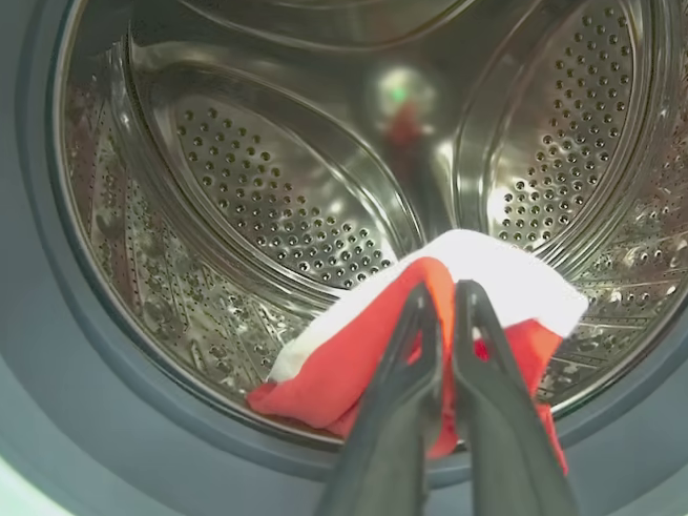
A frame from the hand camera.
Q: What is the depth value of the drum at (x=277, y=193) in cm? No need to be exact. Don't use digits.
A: fifty-four centimetres
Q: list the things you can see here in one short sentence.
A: there's a metal washer drum, a grey door rim, a red and white cloth and two dark gripper fingers.
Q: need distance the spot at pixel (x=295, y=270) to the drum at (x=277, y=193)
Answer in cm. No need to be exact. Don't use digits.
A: eight centimetres
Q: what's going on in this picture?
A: a gripper is holding a red and white cloth at the opening of a washing machine's shiny metal drum.
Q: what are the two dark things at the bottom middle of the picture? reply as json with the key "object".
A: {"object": "gripper fingers"}
